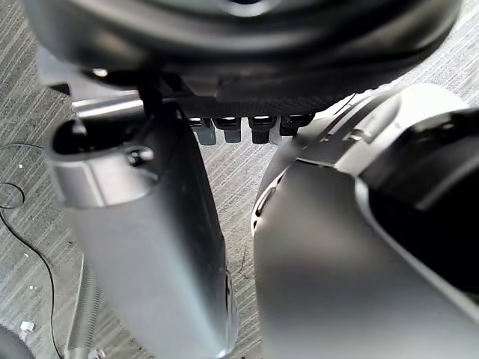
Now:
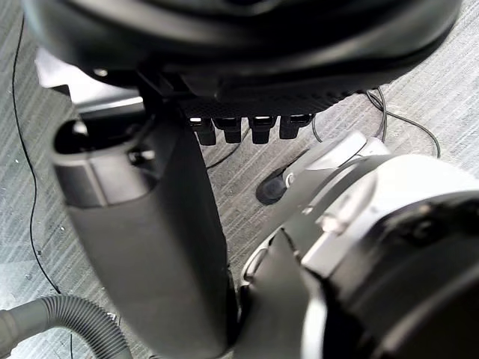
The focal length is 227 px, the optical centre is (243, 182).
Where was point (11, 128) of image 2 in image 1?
out of view
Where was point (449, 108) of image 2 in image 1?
hidden
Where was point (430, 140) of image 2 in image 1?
hidden
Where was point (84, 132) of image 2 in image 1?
on the gripper
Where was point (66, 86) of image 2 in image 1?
on the gripper
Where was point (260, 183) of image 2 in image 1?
hidden
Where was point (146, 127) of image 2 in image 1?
on the gripper
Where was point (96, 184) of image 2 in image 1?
moved
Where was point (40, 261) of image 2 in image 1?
out of view
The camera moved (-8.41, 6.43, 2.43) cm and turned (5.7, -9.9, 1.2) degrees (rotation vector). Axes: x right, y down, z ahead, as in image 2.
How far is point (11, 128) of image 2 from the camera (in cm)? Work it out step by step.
Match in image 1: out of view, so can't triangulate
Estimated depth ≈ 82.9 cm
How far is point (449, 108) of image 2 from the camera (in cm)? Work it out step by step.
Match in image 1: hidden, so can't triangulate
Estimated depth ≈ 52.2 cm
